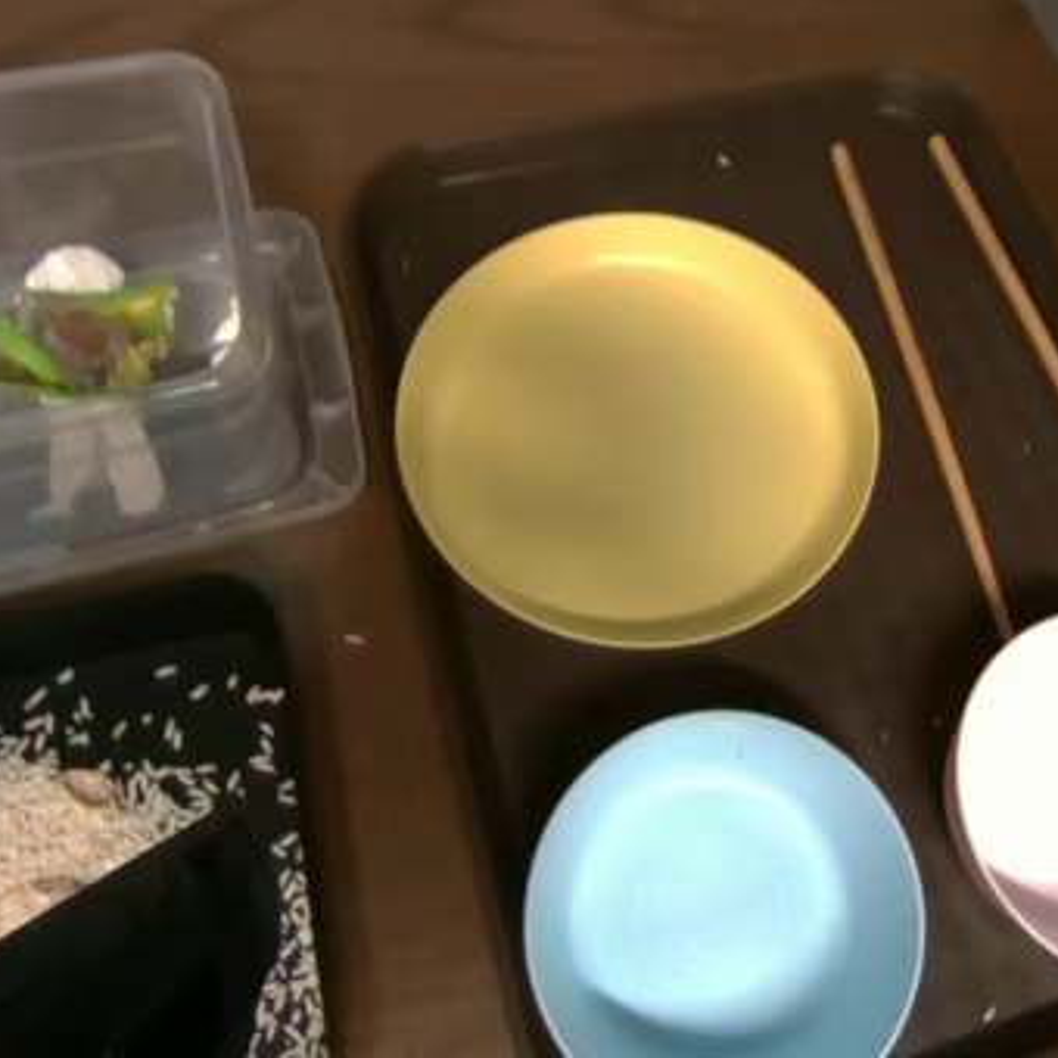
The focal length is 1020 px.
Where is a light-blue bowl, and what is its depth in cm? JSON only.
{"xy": [723, 888], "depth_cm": 33.4}
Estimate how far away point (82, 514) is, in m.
0.343
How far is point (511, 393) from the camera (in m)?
0.402
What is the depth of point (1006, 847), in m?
0.352
